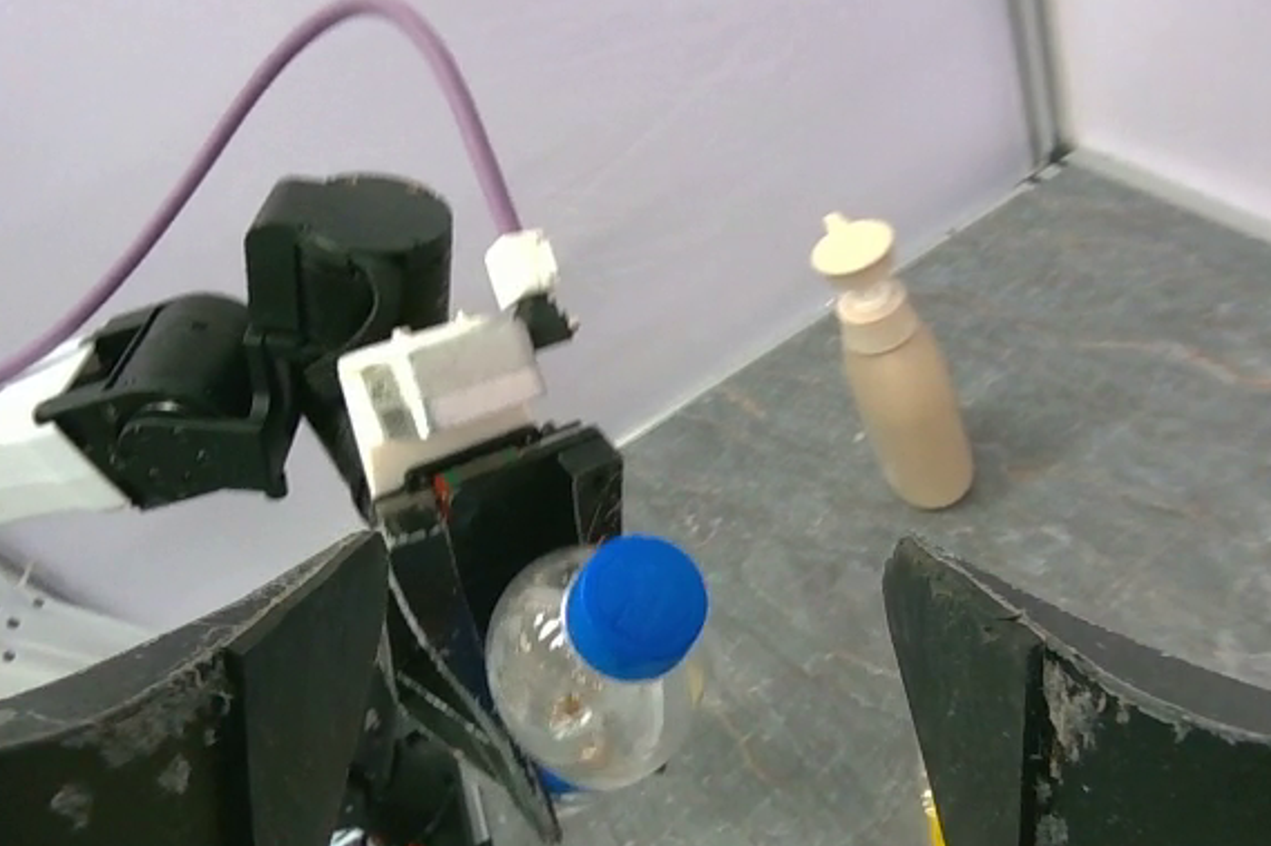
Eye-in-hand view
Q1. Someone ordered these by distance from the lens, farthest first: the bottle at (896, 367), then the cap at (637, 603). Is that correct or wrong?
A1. Correct.

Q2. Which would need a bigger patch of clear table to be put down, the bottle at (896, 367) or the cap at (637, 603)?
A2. The bottle.

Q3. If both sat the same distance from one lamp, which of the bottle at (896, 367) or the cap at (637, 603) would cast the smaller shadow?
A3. The cap.

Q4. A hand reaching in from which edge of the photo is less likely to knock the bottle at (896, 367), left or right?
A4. Left.

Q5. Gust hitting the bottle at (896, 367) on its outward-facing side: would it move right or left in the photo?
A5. Left.

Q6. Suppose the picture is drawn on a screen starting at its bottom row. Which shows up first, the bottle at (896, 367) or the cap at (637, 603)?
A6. The cap.

